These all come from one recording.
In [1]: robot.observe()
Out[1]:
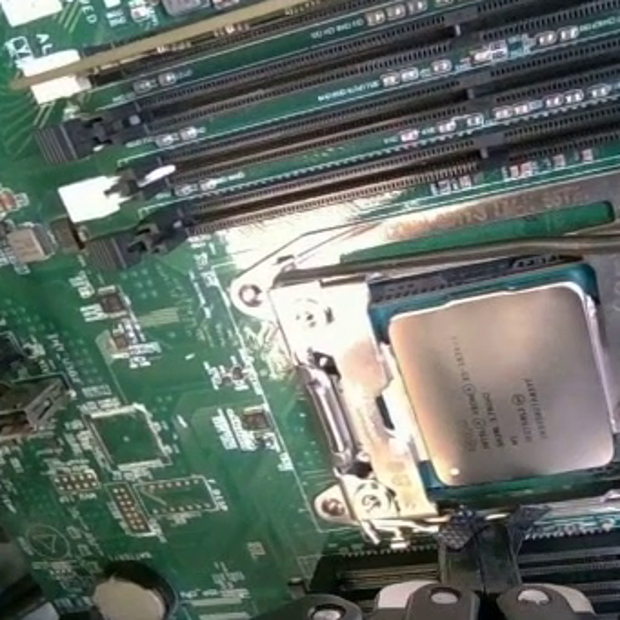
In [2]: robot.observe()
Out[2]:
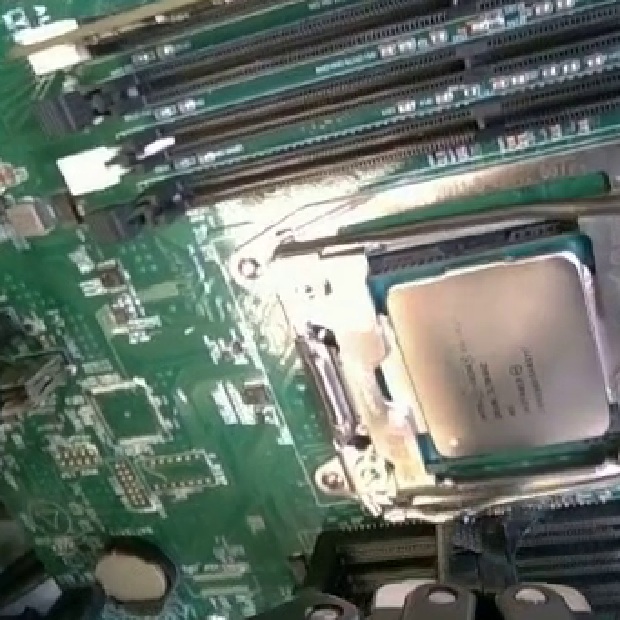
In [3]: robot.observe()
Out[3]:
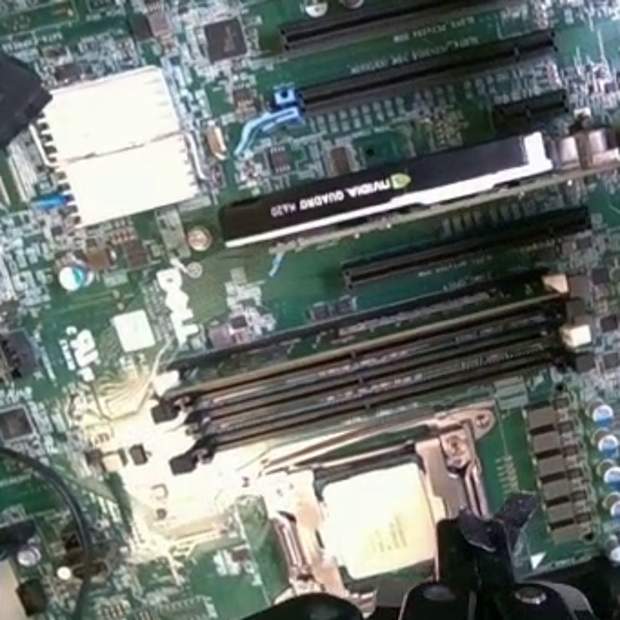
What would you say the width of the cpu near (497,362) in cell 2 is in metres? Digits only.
0.038
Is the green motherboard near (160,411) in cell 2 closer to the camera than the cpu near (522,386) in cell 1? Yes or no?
No
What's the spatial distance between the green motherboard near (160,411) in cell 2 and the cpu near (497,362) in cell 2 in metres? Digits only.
0.084
